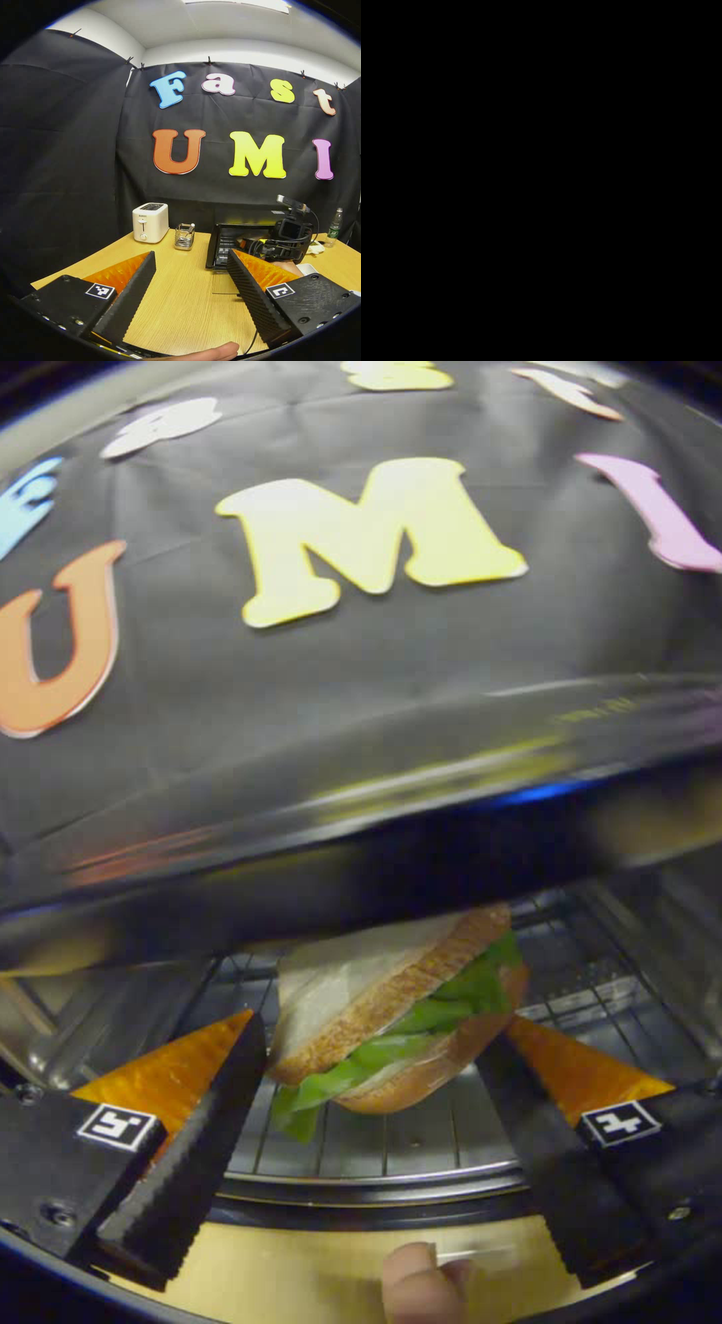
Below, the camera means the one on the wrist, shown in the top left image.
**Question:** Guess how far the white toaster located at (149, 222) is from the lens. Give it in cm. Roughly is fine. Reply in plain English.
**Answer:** Estimated at 59 cm.

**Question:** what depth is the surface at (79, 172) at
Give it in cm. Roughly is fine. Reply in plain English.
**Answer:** I'd say 71 cm.

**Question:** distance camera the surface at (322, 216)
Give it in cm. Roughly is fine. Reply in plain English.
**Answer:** 66 cm or so.

